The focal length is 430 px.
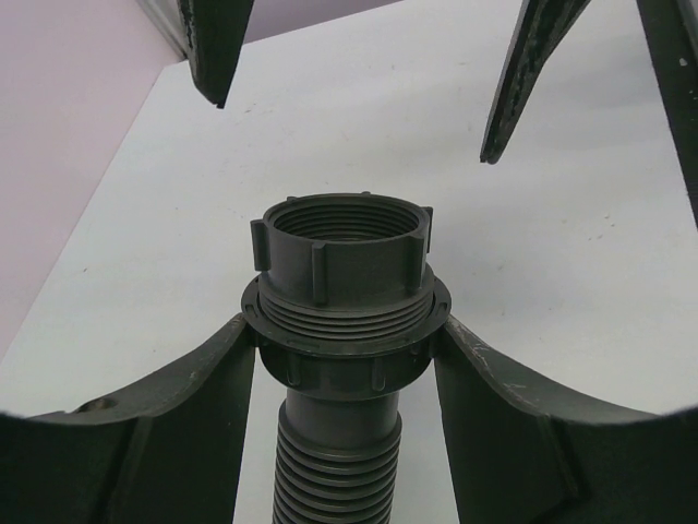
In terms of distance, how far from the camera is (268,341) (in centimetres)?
12.5

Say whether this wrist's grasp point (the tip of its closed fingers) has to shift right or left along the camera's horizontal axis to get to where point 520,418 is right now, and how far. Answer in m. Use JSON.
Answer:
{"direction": "right", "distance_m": 0.031}

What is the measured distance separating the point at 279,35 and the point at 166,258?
407mm

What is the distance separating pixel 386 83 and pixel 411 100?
53 millimetres

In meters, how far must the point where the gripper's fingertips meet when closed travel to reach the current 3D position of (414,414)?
0.188

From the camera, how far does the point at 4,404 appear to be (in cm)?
46.2

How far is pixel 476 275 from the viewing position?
0.347 metres

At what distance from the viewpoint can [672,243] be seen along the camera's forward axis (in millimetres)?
306

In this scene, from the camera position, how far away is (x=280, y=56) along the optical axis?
629mm

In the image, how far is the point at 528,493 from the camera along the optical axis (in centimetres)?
7.1

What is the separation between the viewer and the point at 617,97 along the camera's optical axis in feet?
1.271

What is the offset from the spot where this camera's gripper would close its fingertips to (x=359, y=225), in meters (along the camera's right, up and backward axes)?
(0.004, 0.032, -0.009)

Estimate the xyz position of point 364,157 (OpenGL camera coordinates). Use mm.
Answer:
(13, 117, -462)

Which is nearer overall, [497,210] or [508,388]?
[508,388]

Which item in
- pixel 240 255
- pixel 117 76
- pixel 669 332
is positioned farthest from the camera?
pixel 117 76

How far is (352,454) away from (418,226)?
2.97 inches

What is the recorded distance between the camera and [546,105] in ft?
1.349

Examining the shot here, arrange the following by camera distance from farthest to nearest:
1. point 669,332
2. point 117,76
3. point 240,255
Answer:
point 117,76
point 240,255
point 669,332

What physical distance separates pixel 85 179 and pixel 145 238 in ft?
0.583

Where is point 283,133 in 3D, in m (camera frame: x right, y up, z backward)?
(-0.087, 0.165, -0.533)

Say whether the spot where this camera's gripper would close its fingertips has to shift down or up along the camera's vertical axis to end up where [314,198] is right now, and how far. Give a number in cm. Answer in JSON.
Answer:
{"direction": "up", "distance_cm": 4.2}

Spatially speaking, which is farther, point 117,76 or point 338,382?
point 117,76

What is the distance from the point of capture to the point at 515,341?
1.017 feet

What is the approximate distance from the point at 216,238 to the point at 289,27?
42.8 centimetres

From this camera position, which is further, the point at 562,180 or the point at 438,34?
the point at 438,34

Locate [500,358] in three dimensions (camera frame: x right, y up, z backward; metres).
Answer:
(0.036, -0.023, -0.103)

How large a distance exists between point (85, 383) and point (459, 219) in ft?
1.346
